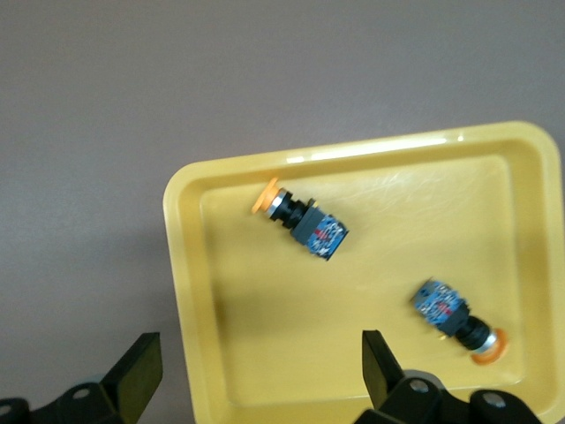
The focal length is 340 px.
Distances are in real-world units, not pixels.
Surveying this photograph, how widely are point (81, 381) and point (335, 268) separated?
27.8cm

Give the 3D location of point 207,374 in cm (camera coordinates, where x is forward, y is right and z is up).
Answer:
(31.2, -7.0, -14.9)

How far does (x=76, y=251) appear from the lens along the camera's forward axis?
33.2cm

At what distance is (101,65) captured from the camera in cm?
31.8

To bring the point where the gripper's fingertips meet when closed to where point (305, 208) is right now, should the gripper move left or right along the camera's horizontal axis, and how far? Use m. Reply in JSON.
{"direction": "right", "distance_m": 0.029}

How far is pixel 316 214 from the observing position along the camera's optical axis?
0.946 ft

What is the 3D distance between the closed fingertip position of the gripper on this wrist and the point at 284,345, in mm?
177

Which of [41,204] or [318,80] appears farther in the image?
[41,204]

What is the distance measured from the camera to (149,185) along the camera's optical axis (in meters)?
0.323

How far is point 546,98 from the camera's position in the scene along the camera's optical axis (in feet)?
0.971

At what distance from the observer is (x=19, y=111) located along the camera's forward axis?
1.067ft

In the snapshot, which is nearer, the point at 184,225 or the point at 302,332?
the point at 184,225

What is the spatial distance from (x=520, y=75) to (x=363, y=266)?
0.217 m

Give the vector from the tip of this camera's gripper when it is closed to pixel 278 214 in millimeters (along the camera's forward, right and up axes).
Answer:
(130, 6, 59)

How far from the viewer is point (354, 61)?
304 millimetres

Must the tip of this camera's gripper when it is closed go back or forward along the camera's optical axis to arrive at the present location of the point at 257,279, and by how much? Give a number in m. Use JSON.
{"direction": "forward", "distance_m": 0.160}

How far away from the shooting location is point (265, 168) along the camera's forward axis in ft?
0.952

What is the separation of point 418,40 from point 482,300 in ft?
0.799

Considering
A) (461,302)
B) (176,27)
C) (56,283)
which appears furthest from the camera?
(56,283)

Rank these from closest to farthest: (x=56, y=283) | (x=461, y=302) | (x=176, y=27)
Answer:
(x=461, y=302) < (x=176, y=27) < (x=56, y=283)

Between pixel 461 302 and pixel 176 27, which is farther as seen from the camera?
pixel 176 27

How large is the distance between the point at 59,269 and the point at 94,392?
0.282 metres

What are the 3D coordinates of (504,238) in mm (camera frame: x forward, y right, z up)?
(309, 201, -23)

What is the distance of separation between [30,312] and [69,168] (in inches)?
5.92

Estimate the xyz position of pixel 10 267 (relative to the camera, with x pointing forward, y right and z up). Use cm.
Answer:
(33.6, -27.3, -5.4)

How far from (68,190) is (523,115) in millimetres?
426

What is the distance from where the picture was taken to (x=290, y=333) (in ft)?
1.069
